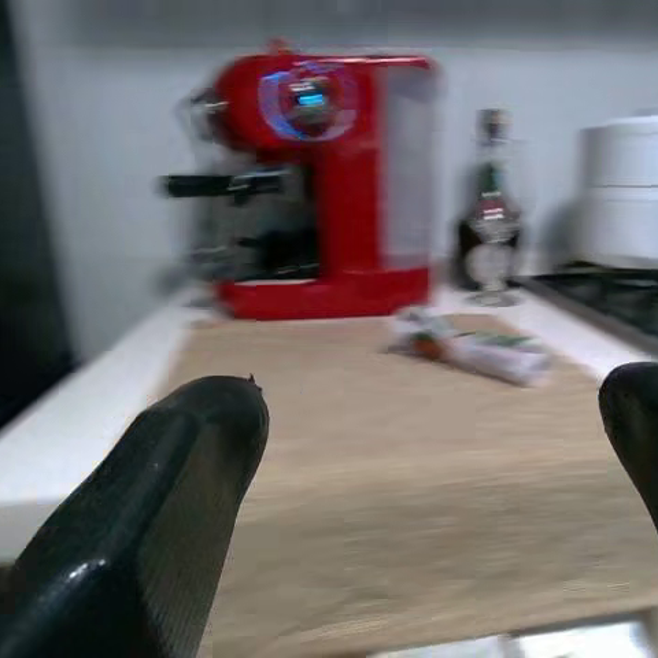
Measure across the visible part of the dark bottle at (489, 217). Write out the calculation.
Actual size ~ 22.0 cm
Edges: (481, 290), (503, 111)
Size in pixels = sqrt((503 - 481)**2 + (290 - 111)**2) = 180 px
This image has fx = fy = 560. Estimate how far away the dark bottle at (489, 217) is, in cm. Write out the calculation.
Depth = focal length * actual size / size in pixels = 560 * 22.0 / 180 = 68.4 cm
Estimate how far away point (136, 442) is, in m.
0.069
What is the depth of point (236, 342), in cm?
49.1
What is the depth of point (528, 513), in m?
0.276
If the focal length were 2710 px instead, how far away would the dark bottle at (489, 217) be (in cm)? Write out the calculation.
Depth = focal length * actual size / size in pixels = 2710 * 22.0 / 180 = 331.2 cm
